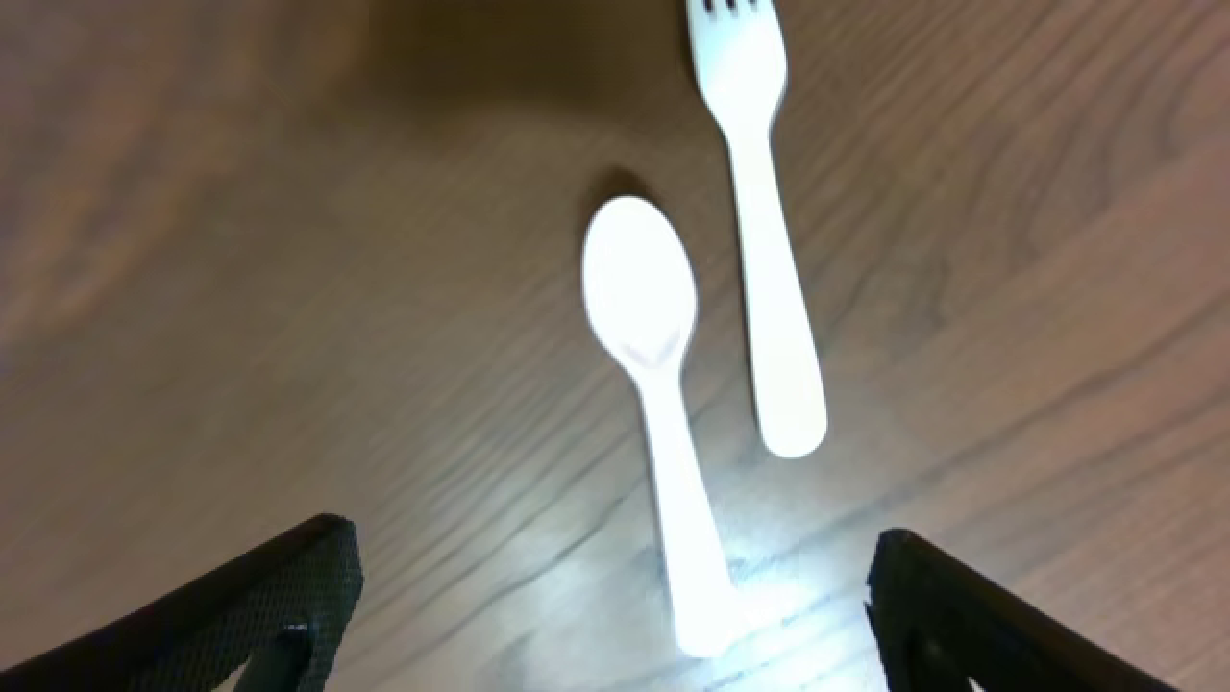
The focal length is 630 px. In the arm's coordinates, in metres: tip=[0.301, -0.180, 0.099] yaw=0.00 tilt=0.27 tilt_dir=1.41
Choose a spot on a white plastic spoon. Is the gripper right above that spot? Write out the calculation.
White plastic spoon: pixel (639, 279)
Where the gripper would land: (596, 395)
Gap right in the picture ≈ 0.013 m
Gap up in the picture ≈ 0.038 m
Picture right, in the arm's axes = (cos(yaw), sin(yaw)) = (cos(0.00), sin(0.00)) = (1.000, 0.000)
Picture up, in the arm's axes = (-sin(yaw), cos(yaw)) = (0.000, 1.000)
Move = gap right * picture right + gap up * picture up = 0.013 * (1.000, 0.000) + 0.038 * (0.000, 1.000) = (0.013, 0.038) m
Goal = tip + move = (0.301, -0.180) + (0.013, 0.038) = (0.314, -0.142) m
Distance to move = sqrt(0.013^2 + 0.038^2) = 0.040 m
Lined up (within 0.02 m)? 0.040 >= 0.02, so no
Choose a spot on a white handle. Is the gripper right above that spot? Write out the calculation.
White handle: pixel (788, 387)
Where the gripper would land: (596, 395)
Gap right in the picture ≈ 0.063 m
Gap up in the picture ≈ 0.003 m
Picture right, in the arm's axes = (cos(yaw), sin(yaw)) = (cos(0.00), sin(0.00)) = (1.000, 0.000)
Picture up, in the arm's axes = (-sin(yaw), cos(yaw)) = (0.000, 1.000)
Move = gap right * picture right + gap up * picture up = 0.063 * (1.000, 0.000) + 0.003 * (0.000, 1.000) = (0.063, 0.003) m
Goal = tip + move = (0.301, -0.180) + (0.063, 0.003) = (0.364, -0.177) m
Distance to move = sqrt(0.063^2 + 0.003^2) = 0.063 m
Lined up (within 0.02 m)? 0.063 >= 0.02, so no
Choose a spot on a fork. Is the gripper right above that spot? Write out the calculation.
Fork: pixel (754, 85)
Where the gripper would land: (596, 395)
Gap right in the picture ≈ 0.044 m
Gap up in the picture ≈ 0.094 m
Picture right, in the arm's axes = (cos(yaw), sin(yaw)) = (cos(0.00), sin(0.00)) = (1.000, 0.000)
Picture up, in the arm's axes = (-sin(yaw), cos(yaw)) = (0.000, 1.000)
Move = gap right * picture right + gap up * picture up = 0.044 * (1.000, 0.000) + 0.094 * (0.000, 1.000) = (0.044, 0.094) m
Goal = tip + move = (0.301, -0.180) + (0.044, 0.094) = (0.345, -0.086) m
Distance to move = sqrt(0.044^2 + 0.094^2) = 0.104 m
Lined up (within 0.02 m)? 0.104 >= 0.02, so no
